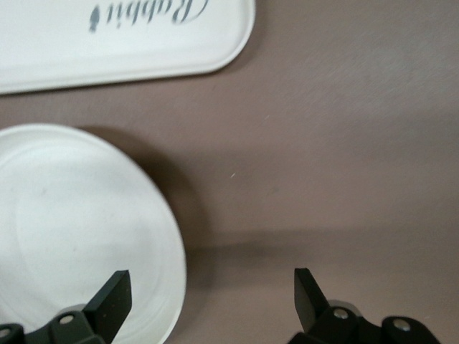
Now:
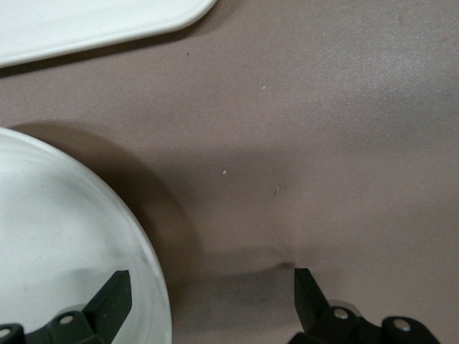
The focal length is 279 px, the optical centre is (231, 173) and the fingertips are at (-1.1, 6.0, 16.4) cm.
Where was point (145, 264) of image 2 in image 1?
[169, 238]
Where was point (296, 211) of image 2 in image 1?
[288, 208]
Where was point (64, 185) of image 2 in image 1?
[112, 174]
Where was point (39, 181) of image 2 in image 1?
[94, 169]
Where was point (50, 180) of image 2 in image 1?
[102, 169]
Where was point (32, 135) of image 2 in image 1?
[93, 133]
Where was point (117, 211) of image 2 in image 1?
[151, 196]
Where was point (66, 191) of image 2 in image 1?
[113, 178]
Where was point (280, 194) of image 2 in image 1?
[275, 195]
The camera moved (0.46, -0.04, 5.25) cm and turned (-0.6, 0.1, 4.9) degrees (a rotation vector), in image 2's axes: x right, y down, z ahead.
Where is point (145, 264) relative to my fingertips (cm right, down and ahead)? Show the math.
In image 1: (169, 238)
Lens distortion: small
Corrected for the turn = (169, 238) rotated by (0.6, -0.1, -4.9) degrees = (174, 240)
Shift in x = 174 - 145 = 29 px
Pixels from centre = 174 - 231 = -57 px
Depth = (focal length * move right - pixels from centre * move ahead) / shift = (279 * 0.46 - (-57) * 5.25) / 29 = (128.34 - (-299.25)) / 29 = 427.59 / 29 = 14.7 cm
Right of the camera = (x - centre x) * depth / focal length = (145 - 231) * 14.7 / 279 = -4.5 cm
Down from the camera = (y - centre y) * depth / focal length = (264 - 173) * 14.7 / 279 = 4.8 cm
From the fingertips = (right, down, depth) - fingertips = (-4.5, 4.8, 14.7) - (-1.1, 6.0, 16.4) = (-3.4, -1.2, -1.7) cm
Between the fingers? maybe
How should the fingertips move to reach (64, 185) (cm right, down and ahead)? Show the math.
In image 1: (112, 174)
Lens distortion: small
Corrected for the turn = (112, 174) rotated by (0.6, -0.1, -4.9) degrees = (112, 181)
Shift in x = 112 - 64 = 48 px
Pixels from centre = 112 - 231 = -119 px
Depth = (focal length * move right - pixels from centre * move ahead) / shift = (279 * 0.46 - (-119) * 5.25) / 48 = (128.34 - (-624.75)) / 48 = 753.09 / 48 = 15.7 cm
Right of the camera = (x - centre x) * depth / focal length = (64 - 231) * 15.7 / 279 = -9.4 cm
Down from the camera = (y - centre y) * depth / focal length = (185 - 173) * 15.7 / 279 = 0.7 cm
From the fingertips = (right, down, depth) - fingertips = (-9.4, 0.7, 15.7) - (-1.1, 6.0, 16.4) = (-8.3, -5.3, -0.7) cm
Between the fingers? no
